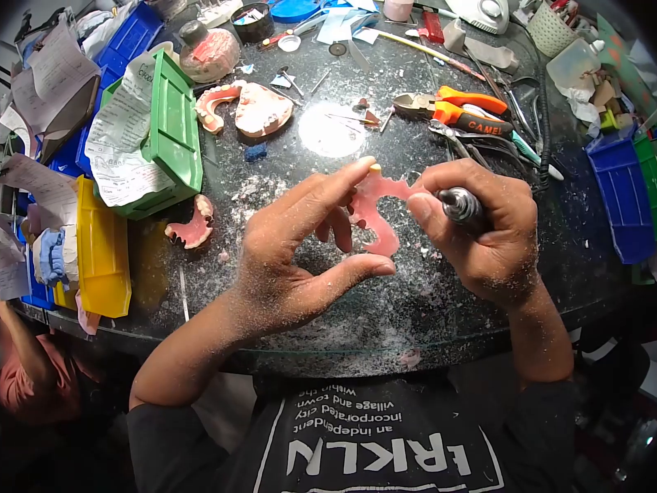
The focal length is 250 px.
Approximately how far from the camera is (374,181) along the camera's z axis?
0.487 feet

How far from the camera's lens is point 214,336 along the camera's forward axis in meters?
0.175

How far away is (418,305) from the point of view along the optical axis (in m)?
0.245

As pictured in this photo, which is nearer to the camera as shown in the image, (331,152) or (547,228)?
(547,228)

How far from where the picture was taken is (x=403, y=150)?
0.242m

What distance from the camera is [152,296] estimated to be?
0.251 metres

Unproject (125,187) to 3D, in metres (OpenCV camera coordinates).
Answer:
(-0.199, -0.061, 0.185)

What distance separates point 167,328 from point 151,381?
0.079m

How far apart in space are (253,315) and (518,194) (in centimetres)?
17.7

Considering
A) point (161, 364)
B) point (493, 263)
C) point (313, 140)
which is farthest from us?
point (313, 140)

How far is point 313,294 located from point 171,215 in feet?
0.675

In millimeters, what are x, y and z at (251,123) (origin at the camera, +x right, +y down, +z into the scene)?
(-78, -128, 229)

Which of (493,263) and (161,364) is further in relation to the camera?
(161,364)

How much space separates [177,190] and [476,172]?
0.246m

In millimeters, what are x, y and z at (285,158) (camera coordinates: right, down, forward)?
(-43, -90, 246)

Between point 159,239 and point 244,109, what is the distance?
17.8 cm

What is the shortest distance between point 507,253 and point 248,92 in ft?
0.885

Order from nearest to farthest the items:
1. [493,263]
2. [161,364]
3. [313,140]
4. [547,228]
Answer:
[493,263], [161,364], [547,228], [313,140]

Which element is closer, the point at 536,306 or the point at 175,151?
the point at 536,306

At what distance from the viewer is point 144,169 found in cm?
21.5

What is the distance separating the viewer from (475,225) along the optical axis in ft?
0.413

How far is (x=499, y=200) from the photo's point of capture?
0.367 feet

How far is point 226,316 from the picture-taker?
0.562ft
